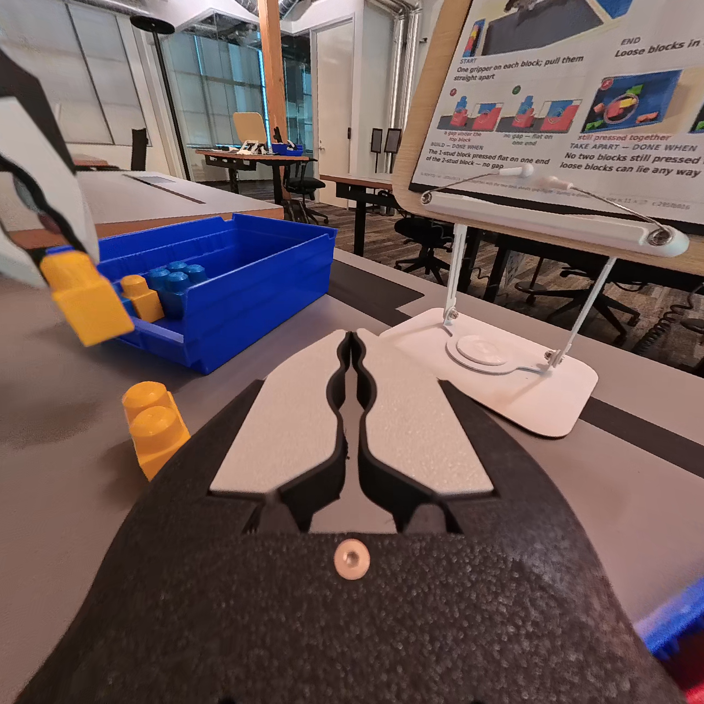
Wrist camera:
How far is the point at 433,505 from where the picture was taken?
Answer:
Roughly 6.2 cm from the viewpoint.
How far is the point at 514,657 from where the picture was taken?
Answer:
Roughly 4.0 cm from the viewpoint.
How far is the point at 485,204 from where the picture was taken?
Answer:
Roughly 26.7 cm from the viewpoint.
